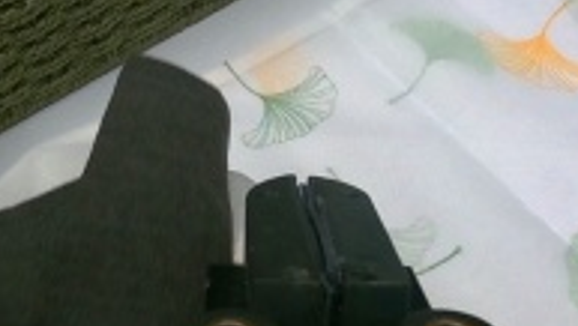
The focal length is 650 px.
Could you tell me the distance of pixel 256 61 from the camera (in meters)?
0.330

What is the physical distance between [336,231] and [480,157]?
0.209 meters

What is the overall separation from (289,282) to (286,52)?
0.857ft

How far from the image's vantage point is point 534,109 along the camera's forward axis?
0.977 ft

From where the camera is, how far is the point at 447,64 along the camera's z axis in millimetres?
317

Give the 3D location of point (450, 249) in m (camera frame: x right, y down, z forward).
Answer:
(0.063, 0.035, 0.262)

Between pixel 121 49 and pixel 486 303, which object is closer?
pixel 486 303

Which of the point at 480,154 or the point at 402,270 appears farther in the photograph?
the point at 480,154

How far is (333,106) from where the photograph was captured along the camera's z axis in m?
0.308

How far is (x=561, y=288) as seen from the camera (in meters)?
0.249

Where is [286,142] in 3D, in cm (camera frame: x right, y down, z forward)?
(-0.2, -0.9, 30.0)

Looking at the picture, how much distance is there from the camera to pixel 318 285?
8.0 centimetres

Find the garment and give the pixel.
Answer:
(157, 154)

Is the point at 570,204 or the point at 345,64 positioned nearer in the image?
the point at 570,204

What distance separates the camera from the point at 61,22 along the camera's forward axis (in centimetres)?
29.4

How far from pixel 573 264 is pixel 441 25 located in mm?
136

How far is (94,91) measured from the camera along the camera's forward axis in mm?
328

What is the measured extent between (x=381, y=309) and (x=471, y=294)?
183mm
